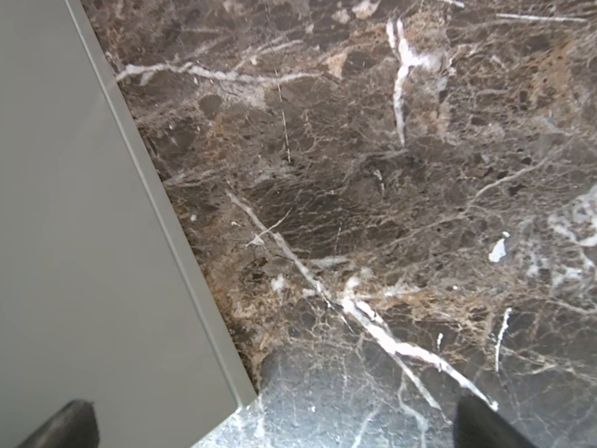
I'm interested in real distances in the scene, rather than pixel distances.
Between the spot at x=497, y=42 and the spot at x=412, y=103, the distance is 5.1 cm.
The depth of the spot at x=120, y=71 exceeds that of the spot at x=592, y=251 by 8.4 cm.
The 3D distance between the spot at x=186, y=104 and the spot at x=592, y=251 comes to 23.6 cm.
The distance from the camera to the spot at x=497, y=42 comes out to 20.1 cm.
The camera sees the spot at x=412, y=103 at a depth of 20.9 cm.
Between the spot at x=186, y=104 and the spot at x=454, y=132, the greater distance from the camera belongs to the spot at x=186, y=104.
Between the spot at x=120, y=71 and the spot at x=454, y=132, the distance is 23.1 cm.
